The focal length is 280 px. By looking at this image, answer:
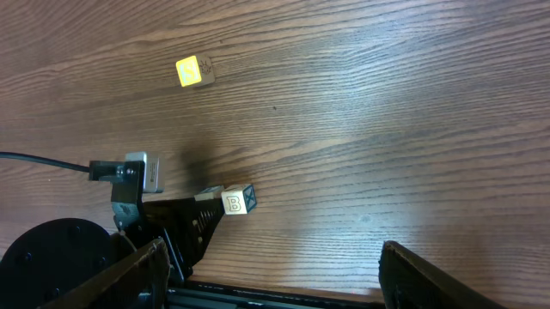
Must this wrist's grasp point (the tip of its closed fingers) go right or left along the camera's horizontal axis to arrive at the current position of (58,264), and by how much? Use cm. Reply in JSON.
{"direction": "left", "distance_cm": 13.1}

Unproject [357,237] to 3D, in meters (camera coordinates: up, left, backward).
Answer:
(-0.097, -0.099, -0.322)

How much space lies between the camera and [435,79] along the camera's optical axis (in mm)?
263

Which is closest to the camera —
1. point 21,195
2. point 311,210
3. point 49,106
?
point 311,210

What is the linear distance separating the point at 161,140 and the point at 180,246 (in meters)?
0.18

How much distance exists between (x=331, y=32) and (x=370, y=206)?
0.630ft

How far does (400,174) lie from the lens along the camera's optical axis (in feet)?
0.95

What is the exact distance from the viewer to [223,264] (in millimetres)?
404

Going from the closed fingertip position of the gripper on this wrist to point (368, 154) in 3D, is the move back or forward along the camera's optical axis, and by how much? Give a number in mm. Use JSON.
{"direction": "forward", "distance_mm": 204}

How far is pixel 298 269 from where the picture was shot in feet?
1.18

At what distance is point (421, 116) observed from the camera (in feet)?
0.90

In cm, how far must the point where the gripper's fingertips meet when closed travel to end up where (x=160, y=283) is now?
3.7

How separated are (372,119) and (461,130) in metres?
0.08

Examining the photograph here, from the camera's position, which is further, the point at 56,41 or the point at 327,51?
the point at 56,41

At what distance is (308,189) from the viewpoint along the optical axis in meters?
0.33

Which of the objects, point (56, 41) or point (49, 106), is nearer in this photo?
point (56, 41)

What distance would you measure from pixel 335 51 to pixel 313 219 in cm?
19.4

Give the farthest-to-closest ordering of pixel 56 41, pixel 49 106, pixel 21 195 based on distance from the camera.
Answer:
1. pixel 21 195
2. pixel 49 106
3. pixel 56 41

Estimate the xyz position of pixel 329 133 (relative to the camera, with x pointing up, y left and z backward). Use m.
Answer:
(0.022, -0.063, -0.309)

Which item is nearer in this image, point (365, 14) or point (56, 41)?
point (365, 14)

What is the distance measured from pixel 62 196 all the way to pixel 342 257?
1.660 feet

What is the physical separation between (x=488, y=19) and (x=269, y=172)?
0.26 metres

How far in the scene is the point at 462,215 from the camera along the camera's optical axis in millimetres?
277

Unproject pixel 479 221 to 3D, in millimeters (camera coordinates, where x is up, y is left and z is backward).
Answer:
(-67, -204, -273)

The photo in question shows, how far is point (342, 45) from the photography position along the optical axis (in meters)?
0.29

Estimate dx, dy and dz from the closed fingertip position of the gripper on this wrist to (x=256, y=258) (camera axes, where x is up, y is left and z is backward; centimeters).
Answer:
(-11.0, 2.2, -28.6)

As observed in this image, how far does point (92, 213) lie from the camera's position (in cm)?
48.9
